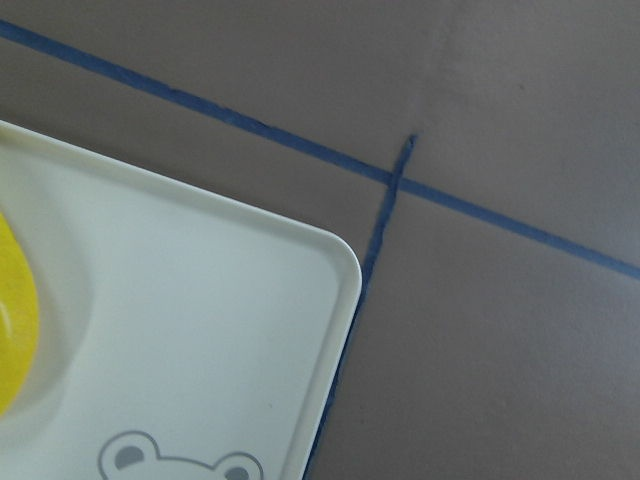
Query: In this picture, how far from the camera is the spot at pixel (599, 311)? Tell me briefly.
Result: Depth: 0.388 meters.
Query: Now determine: the spot at pixel (62, 312) or the spot at pixel (624, 55), which is farther from the camera? Tell me briefly.
Result: Looks like the spot at pixel (624, 55).
Query: Farther one, the spot at pixel (622, 324) or the spot at pixel (25, 322)? Tell me briefly.
Result: Farther: the spot at pixel (622, 324)
Query: What's the length of the vector from the spot at pixel (62, 312) to the spot at pixel (25, 322)? Answer in a sentence.
Result: It's about 0.020 meters.
